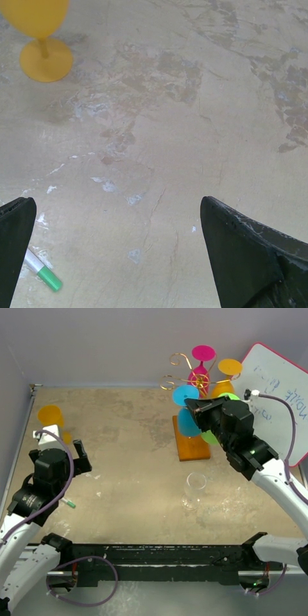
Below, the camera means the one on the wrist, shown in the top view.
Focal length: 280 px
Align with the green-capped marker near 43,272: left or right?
Left, I think.

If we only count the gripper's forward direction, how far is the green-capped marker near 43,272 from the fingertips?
3.2 centimeters in the pointing direction.

